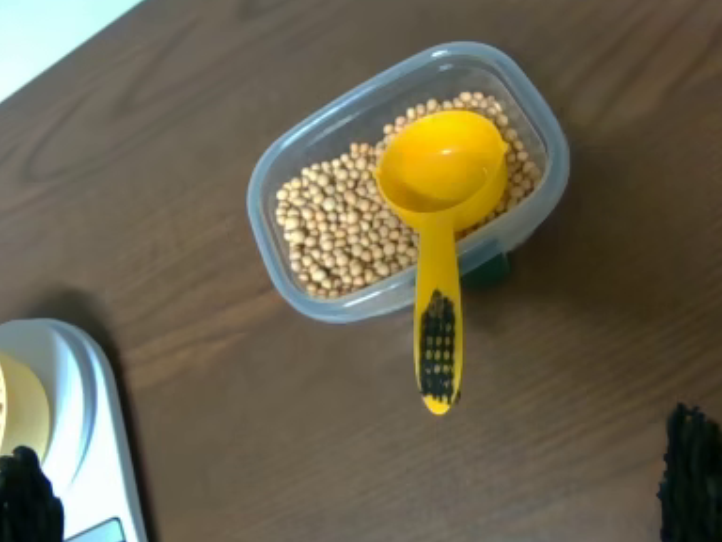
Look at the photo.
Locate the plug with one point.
not in view

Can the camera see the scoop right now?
yes

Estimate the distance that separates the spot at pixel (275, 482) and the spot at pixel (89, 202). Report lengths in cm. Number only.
27.9

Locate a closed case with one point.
not in this picture

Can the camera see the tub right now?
yes

